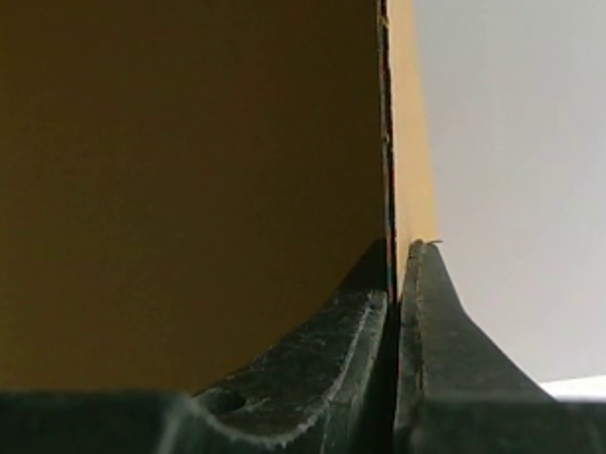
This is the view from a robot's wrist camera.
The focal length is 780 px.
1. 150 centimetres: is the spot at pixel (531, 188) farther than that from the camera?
nope
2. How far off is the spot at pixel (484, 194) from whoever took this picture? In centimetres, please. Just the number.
66.7
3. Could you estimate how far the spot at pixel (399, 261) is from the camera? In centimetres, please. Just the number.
12.5
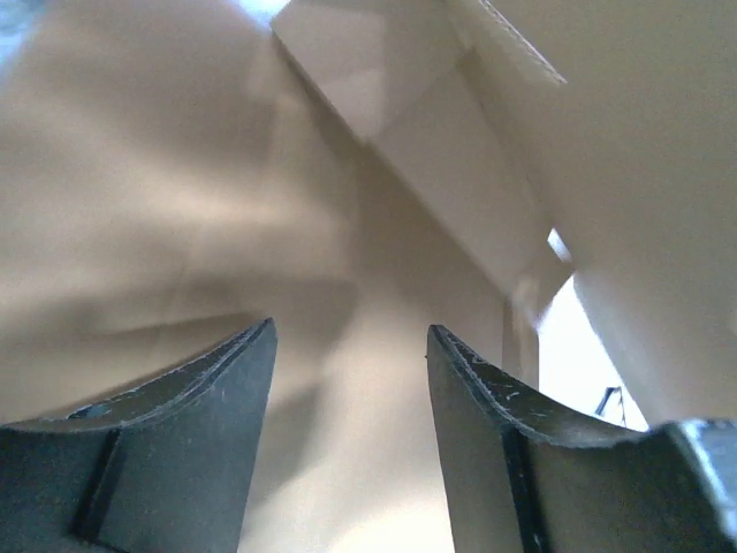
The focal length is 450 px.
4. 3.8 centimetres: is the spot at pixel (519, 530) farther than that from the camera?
yep
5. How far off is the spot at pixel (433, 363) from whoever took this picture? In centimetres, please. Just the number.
13.7
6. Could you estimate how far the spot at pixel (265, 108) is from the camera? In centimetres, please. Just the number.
17.1
